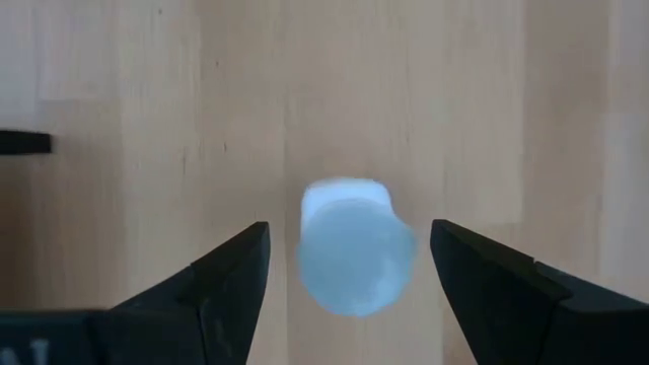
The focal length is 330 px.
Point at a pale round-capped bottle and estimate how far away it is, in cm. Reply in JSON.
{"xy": [355, 248], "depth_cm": 11.0}
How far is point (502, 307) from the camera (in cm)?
7.2
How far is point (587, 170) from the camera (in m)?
0.191
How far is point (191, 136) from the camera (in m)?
0.192
